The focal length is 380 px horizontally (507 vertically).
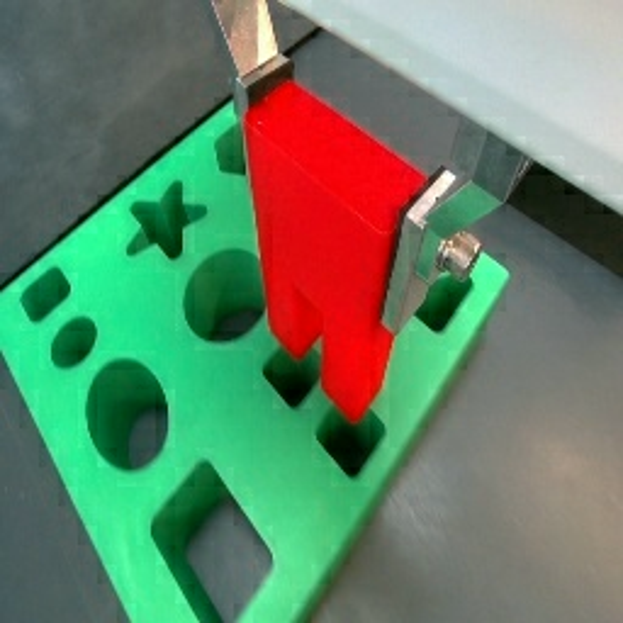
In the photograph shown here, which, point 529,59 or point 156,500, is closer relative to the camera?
point 529,59

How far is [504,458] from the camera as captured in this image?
22.5cm

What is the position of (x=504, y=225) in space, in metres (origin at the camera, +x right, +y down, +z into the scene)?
(0.160, -0.053, 0.302)

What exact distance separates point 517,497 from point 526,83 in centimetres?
20.6

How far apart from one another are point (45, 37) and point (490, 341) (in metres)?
0.389

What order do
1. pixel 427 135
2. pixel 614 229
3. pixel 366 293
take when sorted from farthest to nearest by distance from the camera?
pixel 427 135, pixel 614 229, pixel 366 293

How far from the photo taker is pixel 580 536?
205mm

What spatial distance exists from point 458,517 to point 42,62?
15.69 inches

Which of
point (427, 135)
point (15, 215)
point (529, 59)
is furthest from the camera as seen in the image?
point (427, 135)

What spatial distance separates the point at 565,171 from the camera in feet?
0.207

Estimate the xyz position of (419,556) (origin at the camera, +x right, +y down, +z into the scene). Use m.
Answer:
(0.063, 0.099, 0.207)

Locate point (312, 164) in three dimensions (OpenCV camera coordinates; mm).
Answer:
(3, -36, 121)

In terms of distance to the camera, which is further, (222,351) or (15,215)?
(15,215)

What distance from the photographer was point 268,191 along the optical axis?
140 mm

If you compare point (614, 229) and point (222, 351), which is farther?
point (614, 229)

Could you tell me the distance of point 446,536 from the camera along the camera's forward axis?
0.210 meters

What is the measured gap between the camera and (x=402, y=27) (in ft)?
0.230

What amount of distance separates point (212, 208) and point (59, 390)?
0.405 ft

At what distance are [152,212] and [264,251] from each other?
0.481ft

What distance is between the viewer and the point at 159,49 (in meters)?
0.356

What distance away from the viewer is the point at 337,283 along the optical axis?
0.449 ft

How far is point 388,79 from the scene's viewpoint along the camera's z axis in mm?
397

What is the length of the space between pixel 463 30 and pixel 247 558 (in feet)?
0.694
